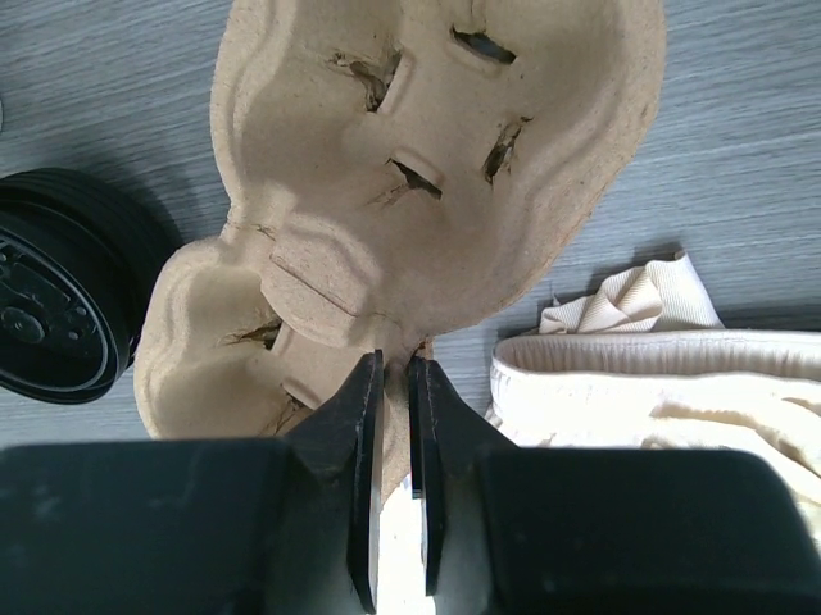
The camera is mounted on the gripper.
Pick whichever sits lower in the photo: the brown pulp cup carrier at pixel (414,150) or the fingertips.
the fingertips
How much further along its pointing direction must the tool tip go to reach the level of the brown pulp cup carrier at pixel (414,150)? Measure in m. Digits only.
0.053
